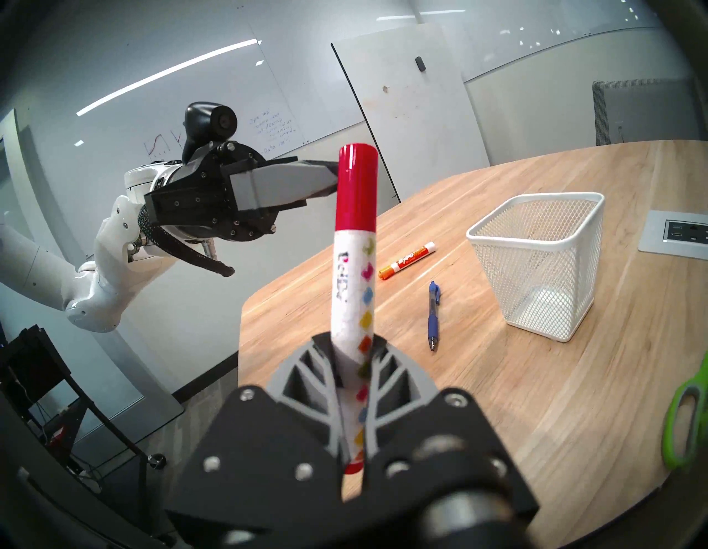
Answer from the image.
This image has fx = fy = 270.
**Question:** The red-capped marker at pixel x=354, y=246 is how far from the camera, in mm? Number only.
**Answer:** 107

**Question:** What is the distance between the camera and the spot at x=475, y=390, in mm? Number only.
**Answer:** 222

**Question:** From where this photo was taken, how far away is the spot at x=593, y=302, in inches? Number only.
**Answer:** 9.3

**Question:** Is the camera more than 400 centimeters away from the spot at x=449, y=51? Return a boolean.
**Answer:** false

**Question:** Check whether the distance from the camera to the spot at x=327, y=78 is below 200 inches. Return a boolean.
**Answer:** true

